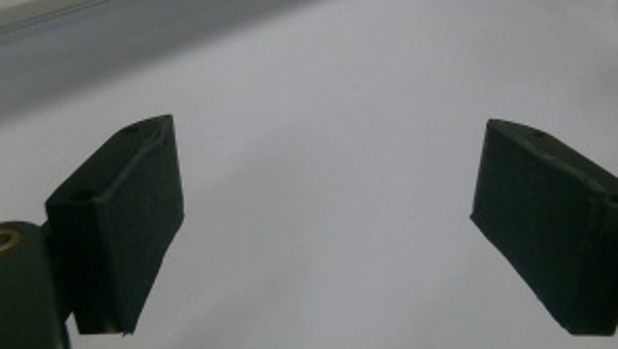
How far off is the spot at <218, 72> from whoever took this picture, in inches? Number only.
9
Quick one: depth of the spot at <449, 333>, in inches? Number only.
7
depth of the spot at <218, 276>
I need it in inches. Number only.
7
